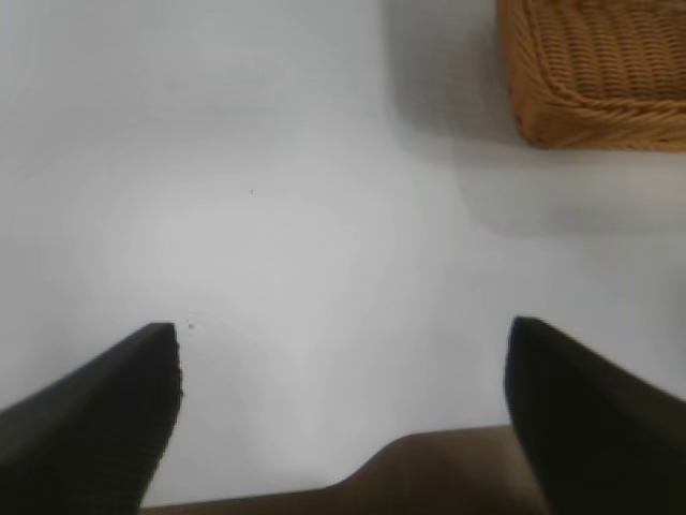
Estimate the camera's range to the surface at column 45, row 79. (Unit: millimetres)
393mm.
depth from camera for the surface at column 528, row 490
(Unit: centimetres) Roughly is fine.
33cm.
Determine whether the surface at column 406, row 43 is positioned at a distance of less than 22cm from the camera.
No.
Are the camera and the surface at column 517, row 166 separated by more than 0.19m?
Yes.
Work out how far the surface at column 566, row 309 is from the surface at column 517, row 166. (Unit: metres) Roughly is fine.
0.11m.
